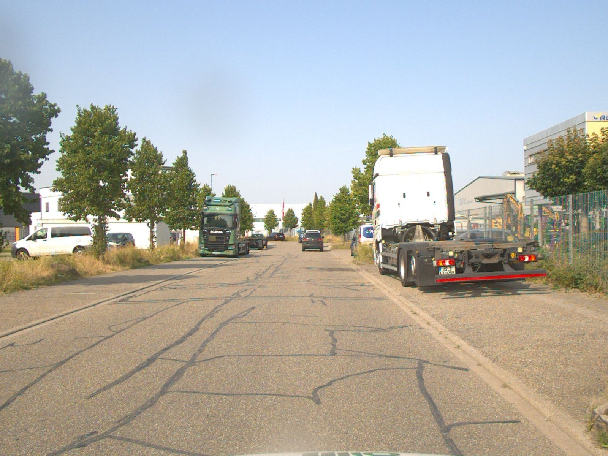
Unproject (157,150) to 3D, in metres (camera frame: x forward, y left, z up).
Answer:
(31.54, 7.47, 3.78)

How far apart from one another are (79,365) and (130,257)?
21047mm

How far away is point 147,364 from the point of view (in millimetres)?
6980

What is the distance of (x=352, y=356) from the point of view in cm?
736

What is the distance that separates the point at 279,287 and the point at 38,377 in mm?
9587

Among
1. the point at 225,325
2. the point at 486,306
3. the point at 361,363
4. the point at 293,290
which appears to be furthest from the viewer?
the point at 293,290

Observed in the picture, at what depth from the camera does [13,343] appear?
866 cm

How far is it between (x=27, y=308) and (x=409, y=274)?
339 inches

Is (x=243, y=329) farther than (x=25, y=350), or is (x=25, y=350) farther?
(x=243, y=329)

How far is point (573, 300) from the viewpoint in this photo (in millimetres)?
11477

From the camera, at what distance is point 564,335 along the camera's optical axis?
7.98 metres

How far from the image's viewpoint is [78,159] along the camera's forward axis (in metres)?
22.5

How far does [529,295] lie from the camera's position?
12365 millimetres

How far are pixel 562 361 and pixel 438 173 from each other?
13539 millimetres

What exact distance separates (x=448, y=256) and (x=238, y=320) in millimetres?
4997

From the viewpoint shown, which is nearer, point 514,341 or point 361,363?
point 361,363

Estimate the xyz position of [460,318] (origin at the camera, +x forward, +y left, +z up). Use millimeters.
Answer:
(9930, -2541, -1401)

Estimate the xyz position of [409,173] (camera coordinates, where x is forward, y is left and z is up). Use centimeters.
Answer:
(1978, -342, 167)

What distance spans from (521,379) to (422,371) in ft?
3.42

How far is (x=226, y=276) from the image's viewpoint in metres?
20.9

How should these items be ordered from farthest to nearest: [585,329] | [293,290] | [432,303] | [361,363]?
[293,290] > [432,303] > [585,329] > [361,363]

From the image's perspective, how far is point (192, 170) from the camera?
39730 mm

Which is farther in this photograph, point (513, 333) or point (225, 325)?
point (225, 325)
